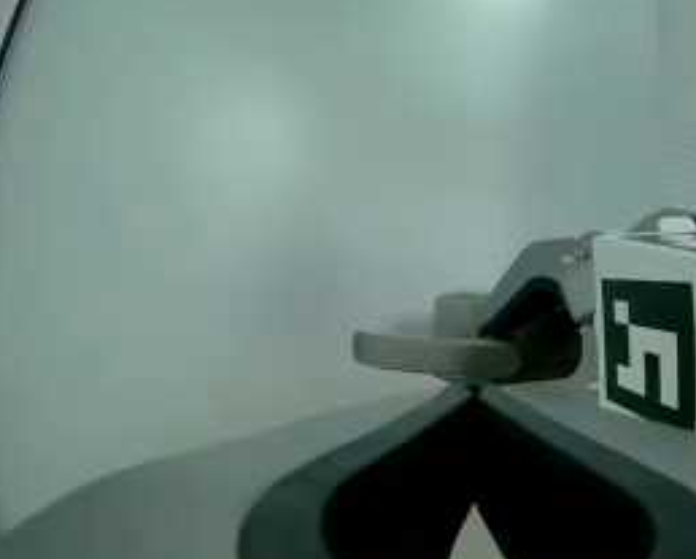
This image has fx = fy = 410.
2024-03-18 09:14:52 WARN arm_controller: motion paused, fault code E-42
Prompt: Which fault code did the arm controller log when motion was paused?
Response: E-42

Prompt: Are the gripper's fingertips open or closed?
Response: Closed, with the tips together

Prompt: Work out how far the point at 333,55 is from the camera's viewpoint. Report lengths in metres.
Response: Approximately 0.523 m.

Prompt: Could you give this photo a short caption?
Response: Gripper near a grey lever and marker box

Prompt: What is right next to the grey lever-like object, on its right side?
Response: A box with a black-and-white marker

